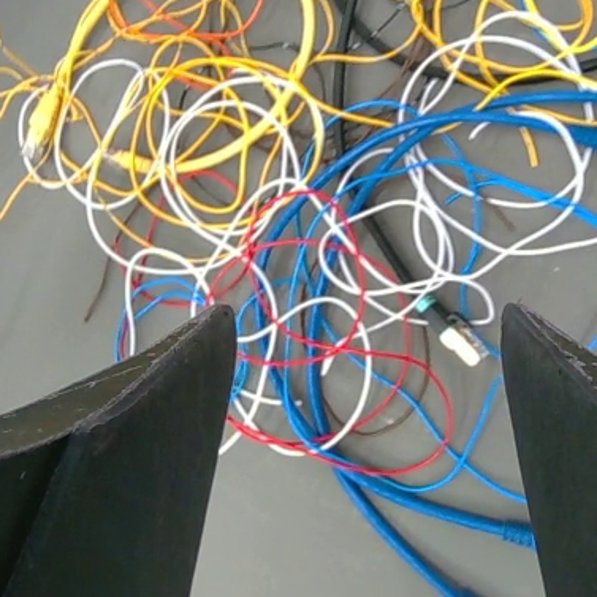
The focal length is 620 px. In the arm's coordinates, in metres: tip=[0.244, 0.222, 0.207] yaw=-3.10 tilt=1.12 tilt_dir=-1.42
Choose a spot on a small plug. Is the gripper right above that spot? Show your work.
Small plug: at (463, 346)
Going straight down, the gripper lands at: (451, 355)
Gap right in the picture ≈ 0.007 m
Gap up in the picture ≈ 0.005 m
Picture right, in the arm's axes = (cos(yaw), sin(yaw)) = (cos(-3.10), sin(-3.10)) = (-0.999, -0.042)
Picture up, in the arm's axes = (-sin(yaw), cos(yaw)) = (0.042, -0.999)
Move = gap right × picture right + gap up × picture up = 0.007 × (-0.999, -0.042) + 0.005 × (0.042, -0.999) = (-0.007, -0.005) m
Goal = tip + move = (0.244, 0.222) + (-0.007, -0.005) = (0.237, 0.217) m
Distance to move = √((-0.007)² + (-0.005)²) = 0.009 m
Lined up (within 0.02 m)? 0.009 < 0.02, so yes
